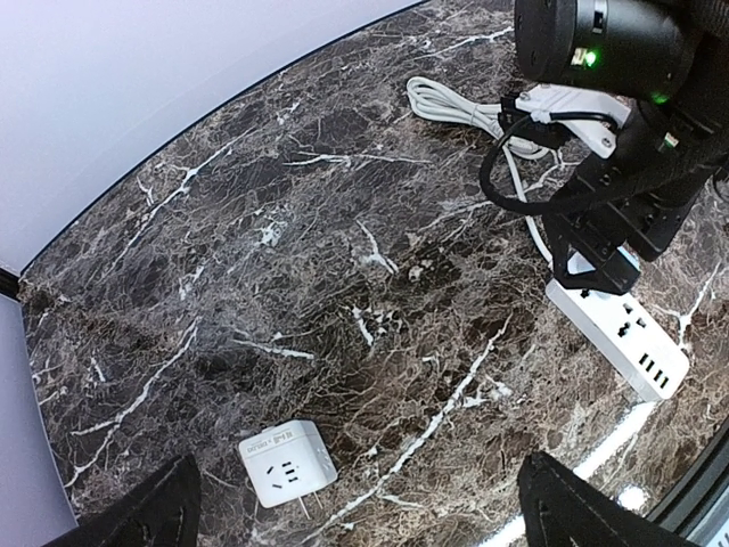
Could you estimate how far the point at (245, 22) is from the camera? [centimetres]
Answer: About 45.4 cm from the camera.
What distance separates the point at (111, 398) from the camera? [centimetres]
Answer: Depth: 37.0 cm.
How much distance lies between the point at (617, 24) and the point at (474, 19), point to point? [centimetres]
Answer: Roughly 53.5 cm.
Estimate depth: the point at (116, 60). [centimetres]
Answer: The camera is 38.6 cm from the point at (116, 60).
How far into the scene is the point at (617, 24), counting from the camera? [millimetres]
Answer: About 90 mm from the camera.
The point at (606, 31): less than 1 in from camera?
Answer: No
